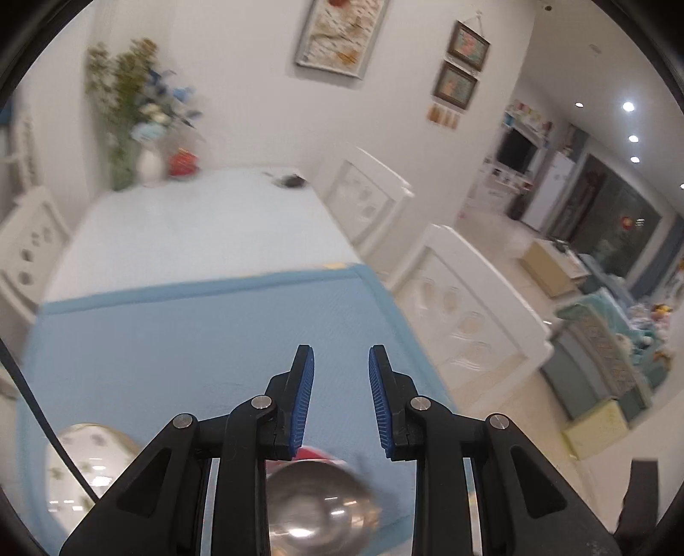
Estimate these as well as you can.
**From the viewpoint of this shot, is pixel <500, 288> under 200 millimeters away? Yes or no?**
no

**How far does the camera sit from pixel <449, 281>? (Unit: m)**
around 0.494 meters

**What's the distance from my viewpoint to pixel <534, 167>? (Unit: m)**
around 3.304 meters

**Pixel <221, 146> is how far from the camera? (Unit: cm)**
around 77.8 centimeters

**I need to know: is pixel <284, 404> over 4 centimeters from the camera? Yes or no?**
yes

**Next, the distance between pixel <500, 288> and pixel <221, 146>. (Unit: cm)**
around 94.8 centimeters

